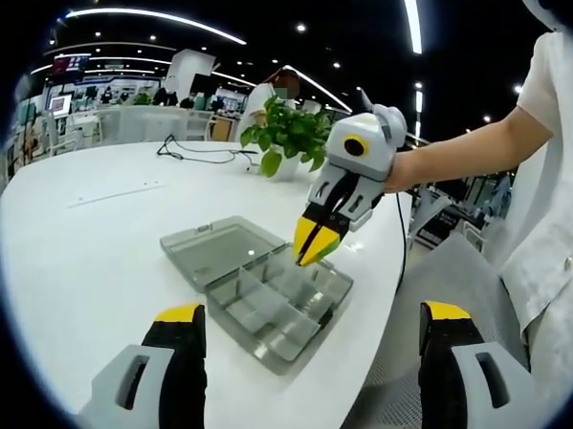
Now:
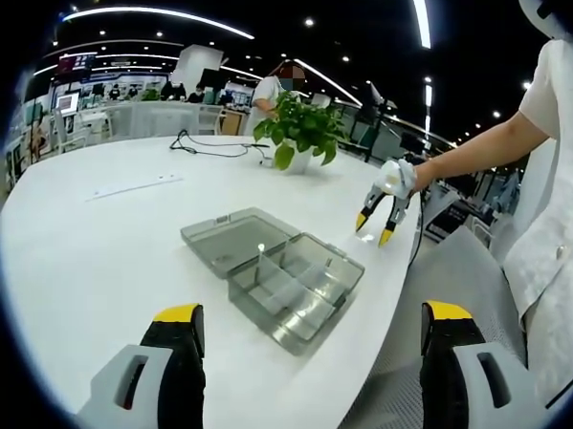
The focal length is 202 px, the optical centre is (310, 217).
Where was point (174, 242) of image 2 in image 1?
[154, 252]
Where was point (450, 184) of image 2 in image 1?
[440, 189]
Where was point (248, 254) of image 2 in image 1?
[228, 266]
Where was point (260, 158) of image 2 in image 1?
[247, 164]
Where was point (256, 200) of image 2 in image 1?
[241, 208]
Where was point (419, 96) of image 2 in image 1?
[409, 102]
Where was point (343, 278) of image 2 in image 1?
[331, 291]
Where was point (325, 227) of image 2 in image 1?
hidden
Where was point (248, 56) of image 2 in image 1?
[239, 62]
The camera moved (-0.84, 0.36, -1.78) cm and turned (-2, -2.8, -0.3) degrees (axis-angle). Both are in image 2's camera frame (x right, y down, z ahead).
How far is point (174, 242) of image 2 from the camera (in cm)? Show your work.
In image 1: (154, 252)
Lens distortion: too large to triangulate
Depth ≈ 26.5 cm
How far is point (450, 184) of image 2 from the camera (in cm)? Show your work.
In image 1: (440, 189)
Lens distortion: too large to triangulate
Depth ≈ 274.3 cm
